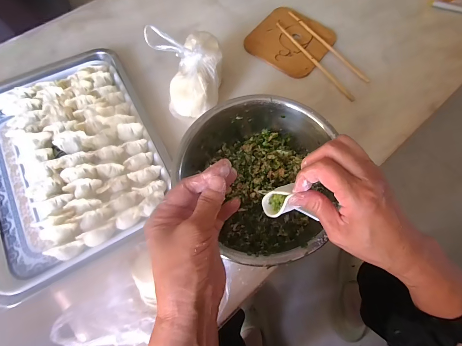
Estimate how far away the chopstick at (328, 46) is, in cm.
55.3
